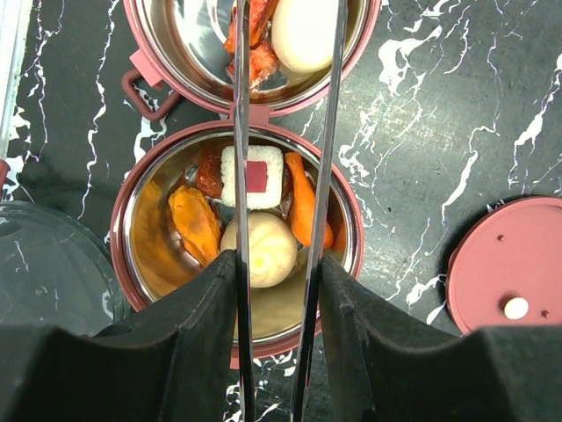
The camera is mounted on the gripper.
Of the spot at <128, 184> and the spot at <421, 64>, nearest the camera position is the spot at <128, 184>.
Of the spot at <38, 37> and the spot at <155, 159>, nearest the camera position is the spot at <155, 159>.
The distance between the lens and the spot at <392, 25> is 27.7 cm.
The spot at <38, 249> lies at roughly 30.5 cm from the camera.
